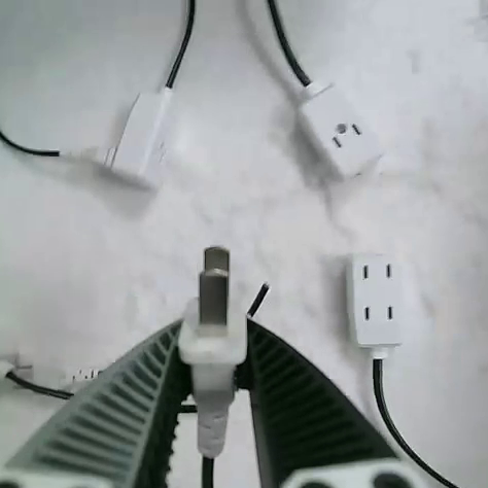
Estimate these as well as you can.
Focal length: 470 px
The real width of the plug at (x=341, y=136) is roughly 2.7 centimetres.
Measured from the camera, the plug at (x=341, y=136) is 25.1 centimetres away.
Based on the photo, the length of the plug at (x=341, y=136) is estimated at 5.4 centimetres.
